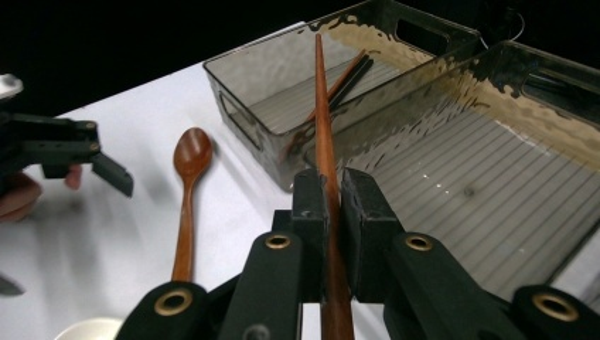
Can you estimate how far the wooden spoon seen at [190, 176] is from point [392, 227] in millimeters? Roughly is fine. Number only. 268
Which is nearer in depth, the wooden spoon seen at [190, 176] or point [405, 254]? point [405, 254]
need distance point [91, 149] to point [510, 248]
I need it in millimeters. Roughly is fine. Number only. 344
How far from the camera would you say point [217, 206] is in millimeters? Roughly is fine. Number only. 294
Need depth of point [91, 149] from the camera. I need it in millimeters. Roughly is fine. Number only. 248
Is point [510, 248] nearer to the camera than point [392, 227], or the other way round? point [392, 227]
Does the camera see point [389, 43] from a shorter distance than point [477, 84]? Return a boolean. false
How far does point [405, 254] sit from point [217, 206] in millimeters? Roughly is fine. Number only. 251
